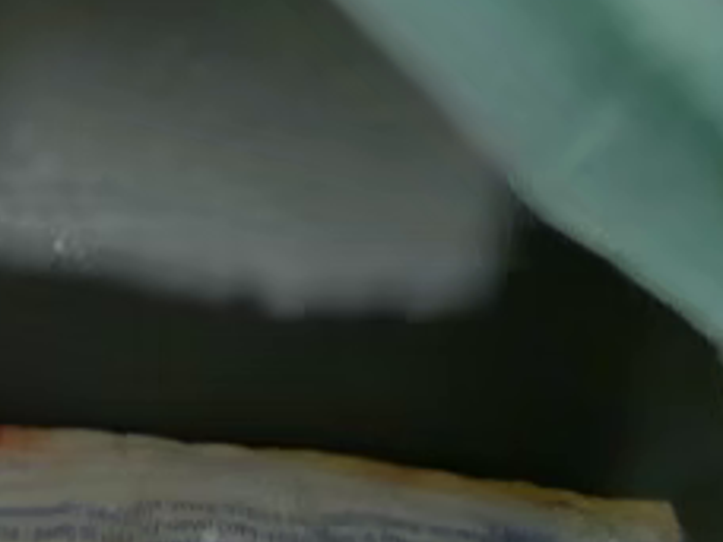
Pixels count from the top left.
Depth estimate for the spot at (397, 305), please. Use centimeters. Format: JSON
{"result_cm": 8.2}

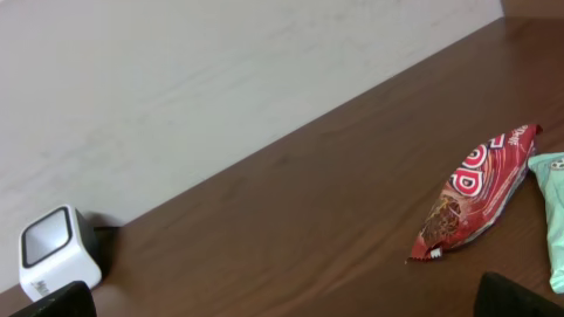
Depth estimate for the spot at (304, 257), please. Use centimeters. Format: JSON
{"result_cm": 37.0}

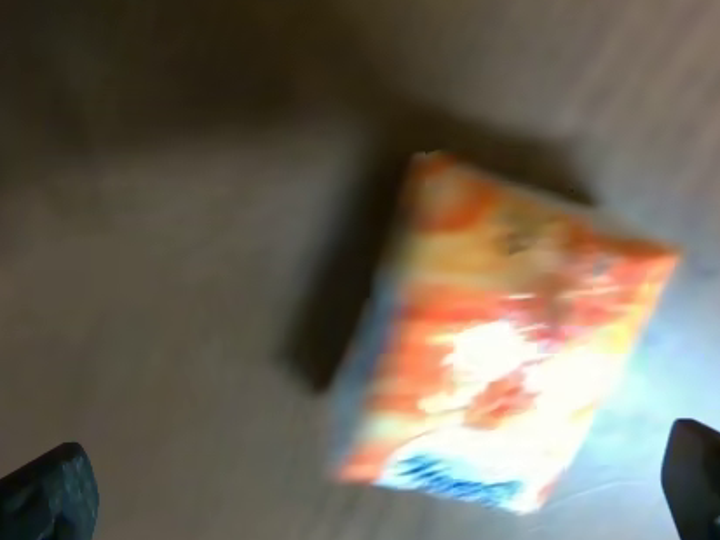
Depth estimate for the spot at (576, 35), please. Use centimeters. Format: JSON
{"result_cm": 12.6}

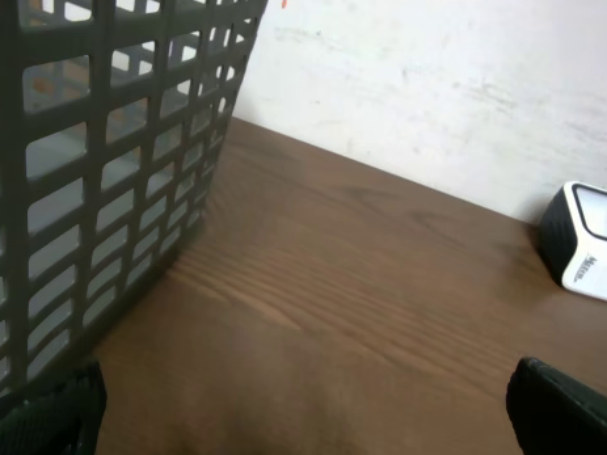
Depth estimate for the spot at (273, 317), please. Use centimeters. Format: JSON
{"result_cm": 33.3}

